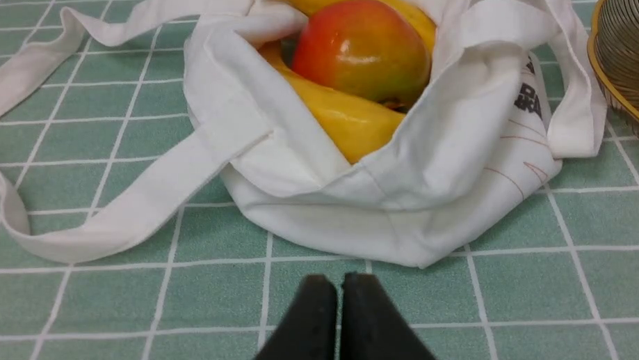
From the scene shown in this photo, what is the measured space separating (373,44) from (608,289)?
0.512 feet

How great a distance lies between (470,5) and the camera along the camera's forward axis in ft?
1.085

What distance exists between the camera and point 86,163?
361 millimetres

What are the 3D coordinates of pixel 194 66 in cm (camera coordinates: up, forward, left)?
(5.5, 30.3, 6.0)

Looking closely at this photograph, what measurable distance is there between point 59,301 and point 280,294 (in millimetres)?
102

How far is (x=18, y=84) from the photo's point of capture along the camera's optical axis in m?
0.416

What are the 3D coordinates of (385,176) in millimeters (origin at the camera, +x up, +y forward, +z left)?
(1, 248, -26)

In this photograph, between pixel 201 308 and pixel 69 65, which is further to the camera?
pixel 69 65

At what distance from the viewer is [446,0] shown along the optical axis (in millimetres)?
361

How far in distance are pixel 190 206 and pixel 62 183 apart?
0.257 feet

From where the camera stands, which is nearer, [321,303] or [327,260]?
[321,303]

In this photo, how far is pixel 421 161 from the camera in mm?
259

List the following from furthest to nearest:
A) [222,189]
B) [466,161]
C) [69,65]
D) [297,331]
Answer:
[69,65] > [222,189] > [466,161] > [297,331]

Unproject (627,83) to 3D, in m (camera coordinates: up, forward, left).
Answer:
(0.057, 0.370, -0.182)

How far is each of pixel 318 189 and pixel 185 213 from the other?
3.94 inches

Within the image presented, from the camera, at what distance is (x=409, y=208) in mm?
261

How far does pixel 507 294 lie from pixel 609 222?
0.070 metres

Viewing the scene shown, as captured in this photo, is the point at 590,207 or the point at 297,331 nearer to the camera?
the point at 297,331

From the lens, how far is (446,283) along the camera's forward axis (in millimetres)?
285

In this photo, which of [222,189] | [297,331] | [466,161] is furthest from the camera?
[222,189]

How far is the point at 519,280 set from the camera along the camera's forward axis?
28.5 centimetres

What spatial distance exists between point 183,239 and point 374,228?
0.100 metres

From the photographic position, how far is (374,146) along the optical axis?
0.918ft
